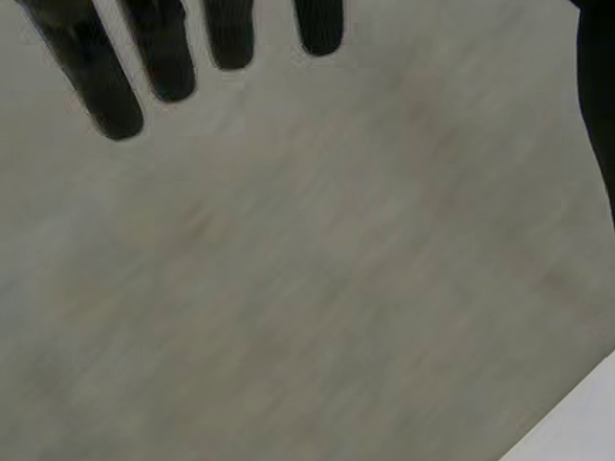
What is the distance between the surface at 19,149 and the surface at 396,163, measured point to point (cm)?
39.6cm

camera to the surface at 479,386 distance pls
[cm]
61.0cm

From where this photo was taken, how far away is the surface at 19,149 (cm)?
57.6cm

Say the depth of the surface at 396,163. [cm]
63.2cm

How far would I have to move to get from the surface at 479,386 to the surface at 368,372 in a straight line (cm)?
13.1cm

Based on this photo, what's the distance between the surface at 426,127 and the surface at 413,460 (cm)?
37.4cm

